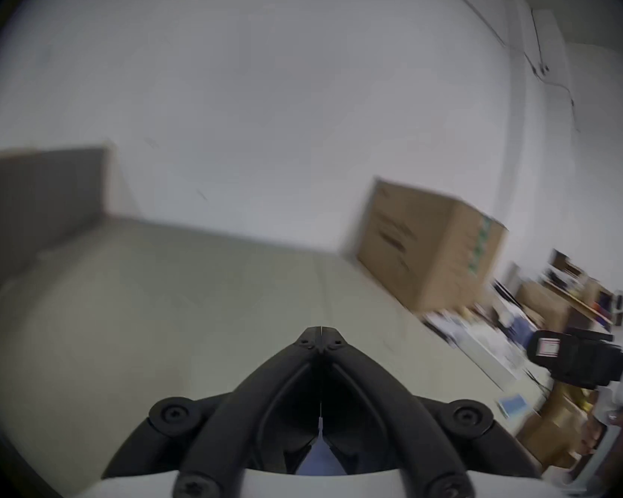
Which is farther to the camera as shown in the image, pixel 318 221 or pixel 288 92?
pixel 318 221

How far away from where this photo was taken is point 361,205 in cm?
122.8

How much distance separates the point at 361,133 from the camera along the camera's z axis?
3.477ft

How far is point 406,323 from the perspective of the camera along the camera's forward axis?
72.9 centimetres

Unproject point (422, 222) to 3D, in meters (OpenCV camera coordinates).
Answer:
(0.478, -0.110, 0.831)

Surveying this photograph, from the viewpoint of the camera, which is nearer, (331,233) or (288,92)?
(288,92)

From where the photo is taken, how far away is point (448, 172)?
4.306ft

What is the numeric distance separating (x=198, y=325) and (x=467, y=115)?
2.099 metres

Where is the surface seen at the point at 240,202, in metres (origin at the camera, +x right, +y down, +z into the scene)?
(-0.369, -0.236, 1.045)

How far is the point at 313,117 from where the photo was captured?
3.180 ft

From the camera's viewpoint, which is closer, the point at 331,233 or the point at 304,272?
the point at 304,272

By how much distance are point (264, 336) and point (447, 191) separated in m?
1.588

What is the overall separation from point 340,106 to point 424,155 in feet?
2.202

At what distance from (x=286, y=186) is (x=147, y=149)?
31.00 inches

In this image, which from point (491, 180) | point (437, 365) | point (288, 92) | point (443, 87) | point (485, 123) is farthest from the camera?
point (491, 180)

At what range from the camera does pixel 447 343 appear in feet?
2.091

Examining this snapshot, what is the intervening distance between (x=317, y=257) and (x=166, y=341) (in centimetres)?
88.9

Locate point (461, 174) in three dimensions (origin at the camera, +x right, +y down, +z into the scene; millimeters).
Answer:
(1195, -584, 1354)

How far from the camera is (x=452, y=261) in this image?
2.432ft

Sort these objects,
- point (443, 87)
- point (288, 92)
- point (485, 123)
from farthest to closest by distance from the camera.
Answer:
1. point (485, 123)
2. point (443, 87)
3. point (288, 92)

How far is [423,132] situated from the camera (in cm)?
114.5

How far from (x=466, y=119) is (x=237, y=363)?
2047mm

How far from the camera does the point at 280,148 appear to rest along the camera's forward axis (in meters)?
0.994
